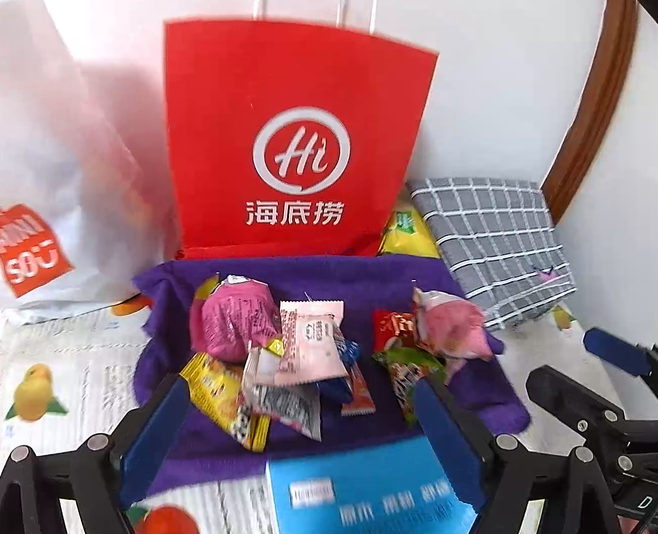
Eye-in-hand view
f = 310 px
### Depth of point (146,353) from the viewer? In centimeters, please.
20.7 centimeters

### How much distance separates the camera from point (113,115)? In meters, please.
0.248 meters

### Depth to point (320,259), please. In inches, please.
13.2 inches

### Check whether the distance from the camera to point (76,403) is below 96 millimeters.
Nope

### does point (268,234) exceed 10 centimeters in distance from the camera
Yep

